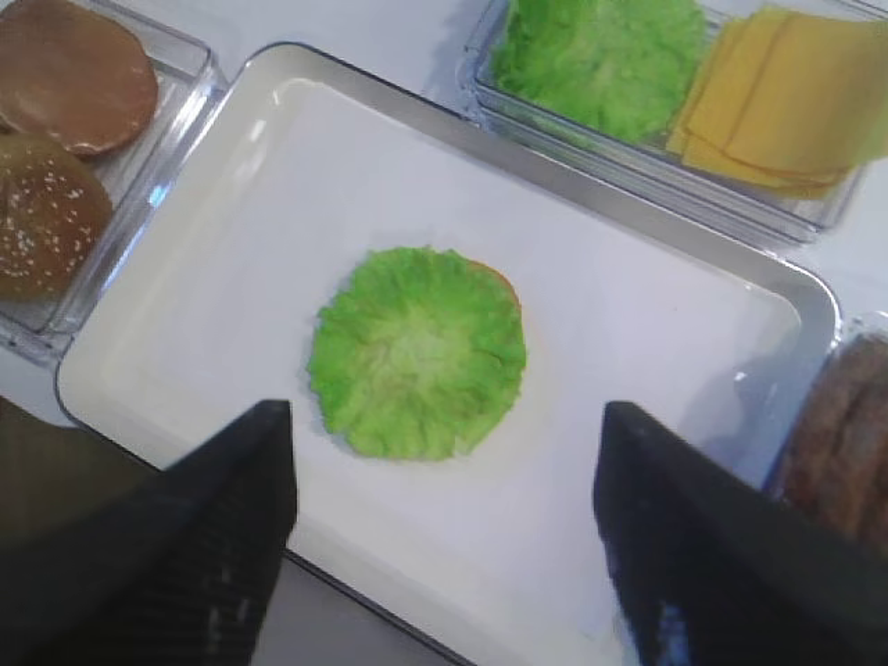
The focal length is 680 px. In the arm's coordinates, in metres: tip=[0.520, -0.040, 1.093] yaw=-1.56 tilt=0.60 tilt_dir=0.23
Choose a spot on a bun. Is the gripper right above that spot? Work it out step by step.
Bun: at (53, 201)
Spot straight below the gripper: (510, 450)
Error right in the image ≈ -0.249 m
Error up in the image ≈ 0.134 m
Image right, in the arm's axes = (cos(yaw), sin(yaw)) = (cos(-1.56), sin(-1.56)) = (0.011, -1.000)
Image up, in the arm's axes = (-sin(yaw), cos(yaw)) = (1.000, 0.011)
Move = error right * image right + error up * image up = -0.249 * (0.011, -1.000) + 0.134 * (1.000, 0.011) = (0.131, 0.250) m
Goal = tip + move = (0.520, -0.040) + (0.131, 0.250) = (0.651, 0.210) m
Distance to move = sqrt(0.131^2 + 0.250^2) = 0.282 m
Lined up (within 0.02 m)? 0.282 >= 0.02, so no
